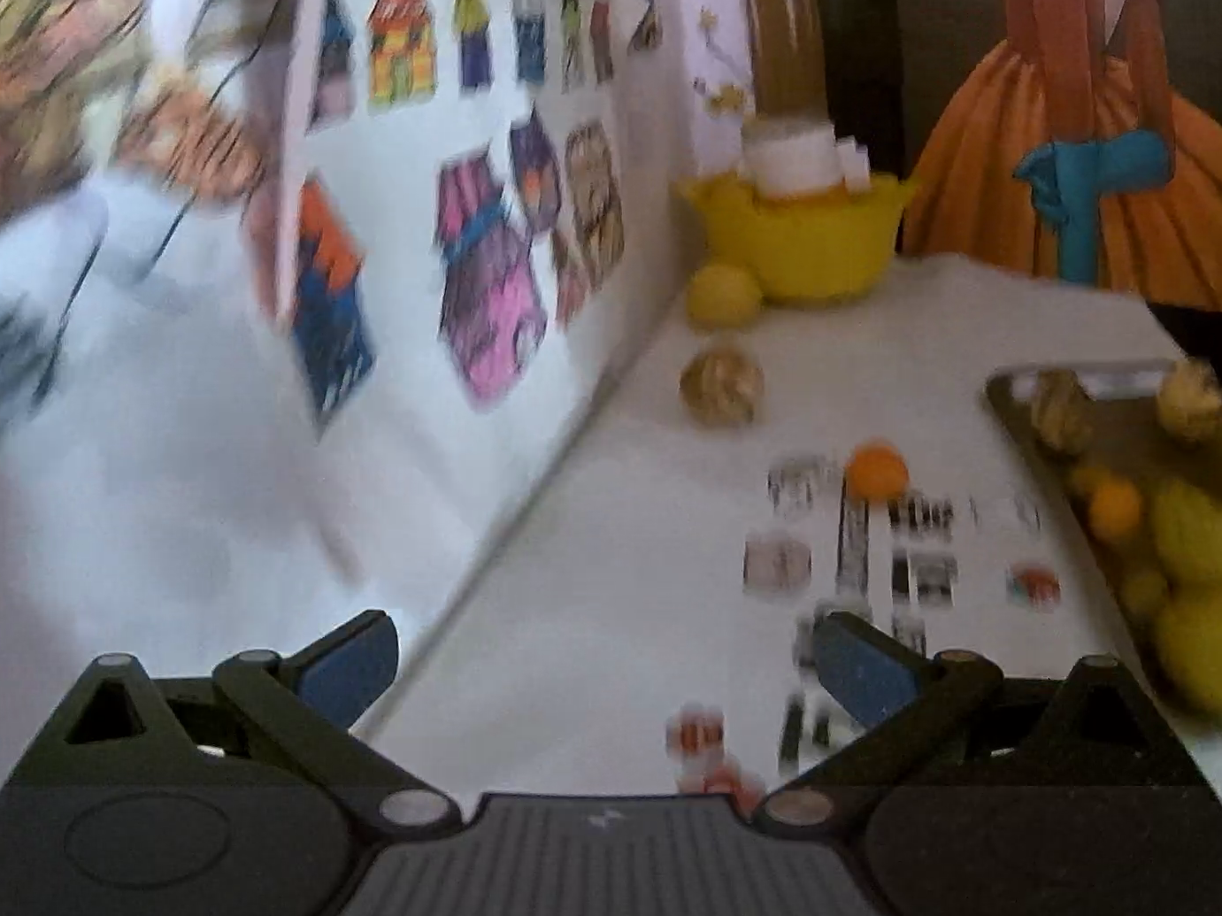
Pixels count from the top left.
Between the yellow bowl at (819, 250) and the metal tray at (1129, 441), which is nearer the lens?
The metal tray
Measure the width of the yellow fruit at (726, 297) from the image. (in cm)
6.1 centimetres
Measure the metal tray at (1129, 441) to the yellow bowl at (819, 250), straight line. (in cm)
28.2 centimetres
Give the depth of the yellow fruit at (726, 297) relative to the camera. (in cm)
49.8 centimetres
